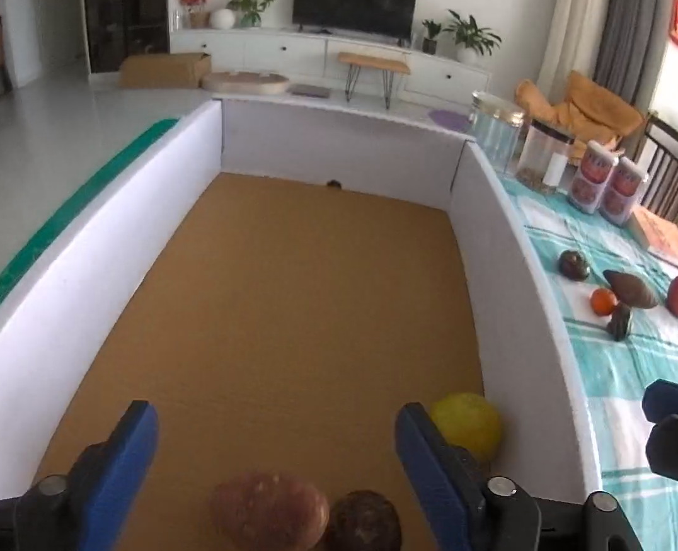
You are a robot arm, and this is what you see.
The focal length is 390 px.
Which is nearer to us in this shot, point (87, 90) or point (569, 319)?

point (569, 319)

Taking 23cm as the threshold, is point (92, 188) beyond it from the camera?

Yes

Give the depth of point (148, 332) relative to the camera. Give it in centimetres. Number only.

25.7

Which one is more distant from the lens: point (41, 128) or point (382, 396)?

point (41, 128)

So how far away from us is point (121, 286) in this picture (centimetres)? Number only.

25.9

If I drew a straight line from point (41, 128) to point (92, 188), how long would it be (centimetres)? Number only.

235.8

